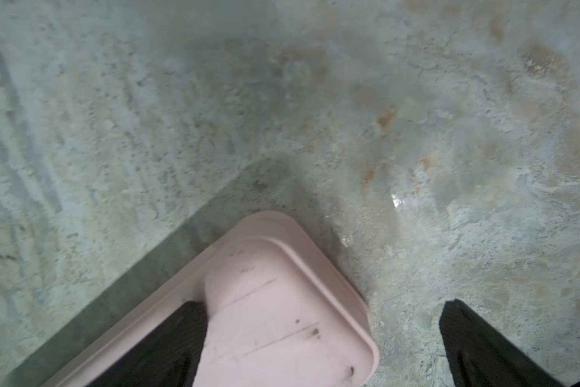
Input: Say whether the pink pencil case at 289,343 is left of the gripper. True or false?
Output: True.
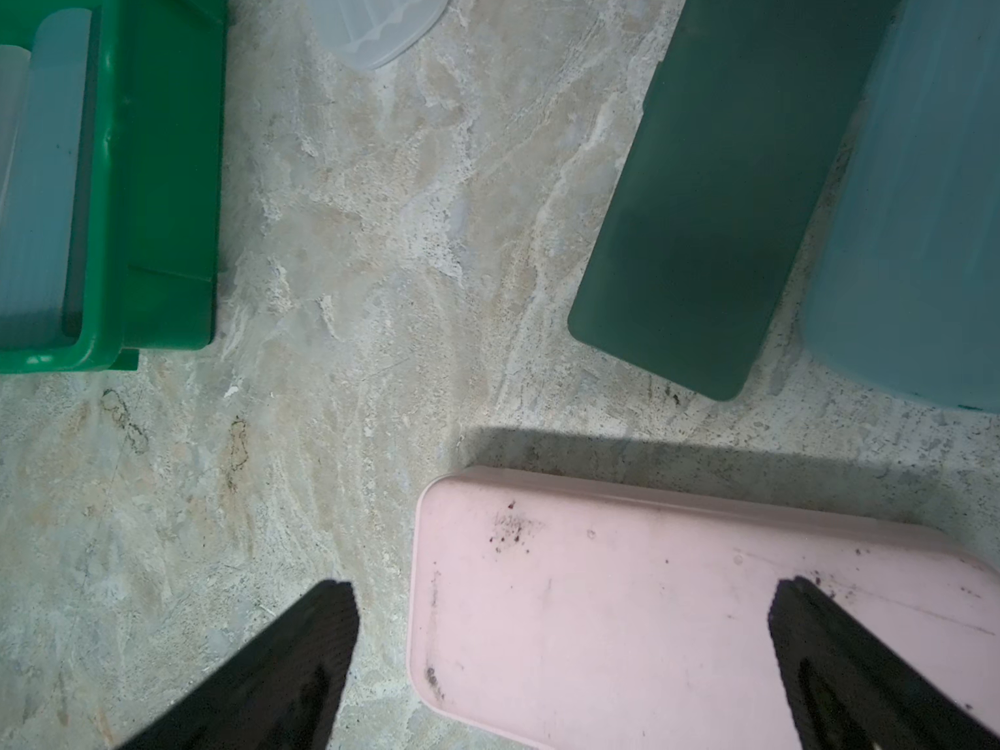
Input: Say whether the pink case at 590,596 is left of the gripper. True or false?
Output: False.
